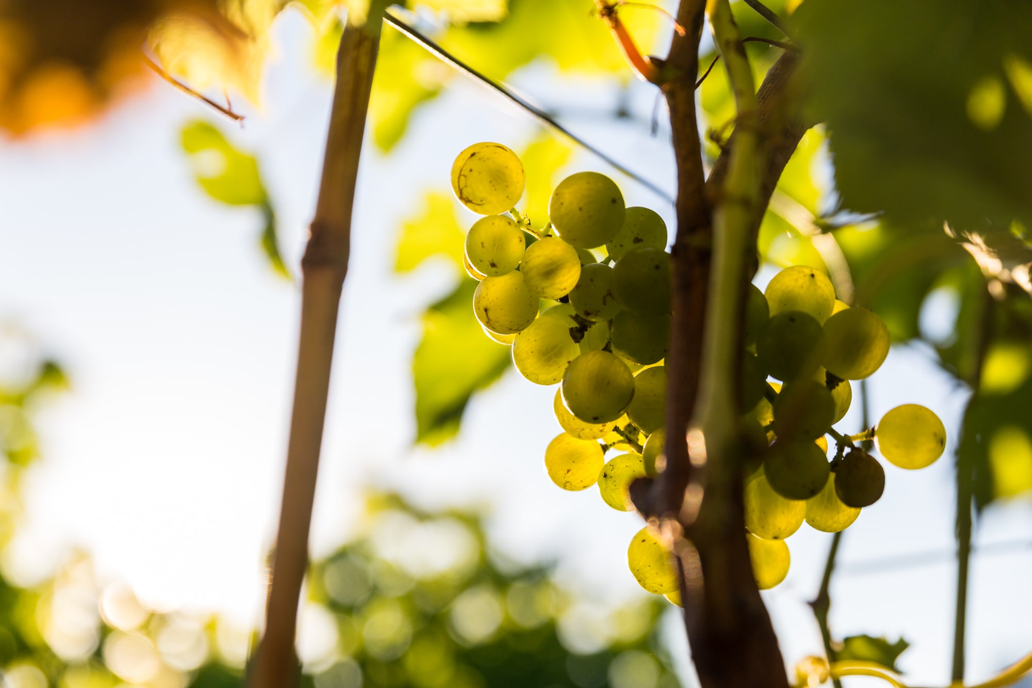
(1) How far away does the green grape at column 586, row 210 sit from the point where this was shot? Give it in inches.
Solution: 6.8
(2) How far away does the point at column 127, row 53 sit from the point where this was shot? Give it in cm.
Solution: 12.1
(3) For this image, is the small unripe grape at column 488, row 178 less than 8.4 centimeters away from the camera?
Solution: no
